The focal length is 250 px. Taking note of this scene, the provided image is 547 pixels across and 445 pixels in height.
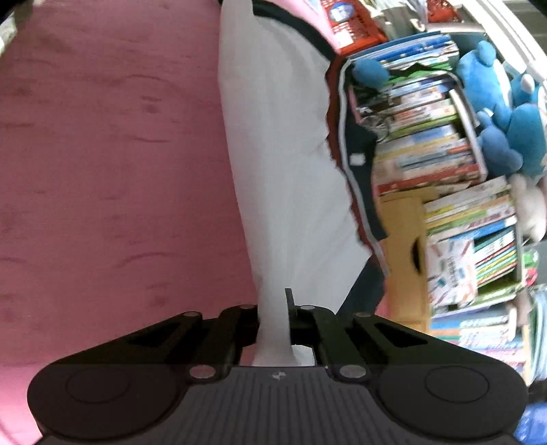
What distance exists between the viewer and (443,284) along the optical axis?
15.02 inches

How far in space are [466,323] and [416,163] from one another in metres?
0.327

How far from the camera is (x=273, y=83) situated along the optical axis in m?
0.203

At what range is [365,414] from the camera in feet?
0.133

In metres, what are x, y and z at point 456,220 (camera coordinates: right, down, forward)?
(0.356, -0.031, 0.426)

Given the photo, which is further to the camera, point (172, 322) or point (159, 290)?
point (159, 290)

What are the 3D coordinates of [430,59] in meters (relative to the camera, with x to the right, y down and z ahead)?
(0.329, -0.384, 0.387)

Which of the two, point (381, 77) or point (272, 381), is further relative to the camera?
point (381, 77)

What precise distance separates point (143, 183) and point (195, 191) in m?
0.032

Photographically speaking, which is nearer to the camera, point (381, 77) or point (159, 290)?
point (159, 290)

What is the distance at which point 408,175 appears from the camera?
44.9 cm

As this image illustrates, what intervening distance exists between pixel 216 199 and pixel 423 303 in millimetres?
410

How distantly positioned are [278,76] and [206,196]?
0.151 meters

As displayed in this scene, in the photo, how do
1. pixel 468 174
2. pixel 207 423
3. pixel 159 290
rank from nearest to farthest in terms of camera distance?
pixel 207 423
pixel 159 290
pixel 468 174

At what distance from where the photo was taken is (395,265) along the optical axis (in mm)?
431

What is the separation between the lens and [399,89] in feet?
1.488

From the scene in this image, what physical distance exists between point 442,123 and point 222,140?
49.4 centimetres

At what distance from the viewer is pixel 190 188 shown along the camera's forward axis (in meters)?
0.133

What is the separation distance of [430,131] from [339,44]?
298mm

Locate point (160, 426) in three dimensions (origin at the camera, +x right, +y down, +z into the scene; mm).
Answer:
(-22, 36, 35)

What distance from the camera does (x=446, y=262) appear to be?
380 millimetres

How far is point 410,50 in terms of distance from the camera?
404 millimetres

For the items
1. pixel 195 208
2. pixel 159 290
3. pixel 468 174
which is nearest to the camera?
pixel 159 290
